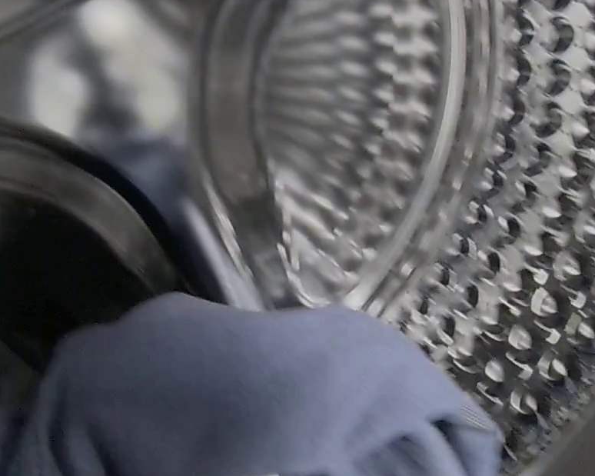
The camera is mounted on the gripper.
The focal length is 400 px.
Q1. Let me know how far beyond the spot at pixel (109, 228) the spot at pixel (250, 175) sits along the viewing direction.
A1. About 1.4 in

Q2. From the camera's point of view, is the spot at pixel (192, 94) more than 10 in away?
A2. Nope

Q3. Looking at this photo, is the spot at pixel (45, 167) farther from the camera than the spot at pixel (280, 68)?
A3. Nope

Q4. Say the depth of the spot at pixel (300, 250).
A4. About 11.1 in

Q5. How long would a straight line from the spot at pixel (192, 94) to the spot at pixel (300, 250) be?
A5. About 5.1 in

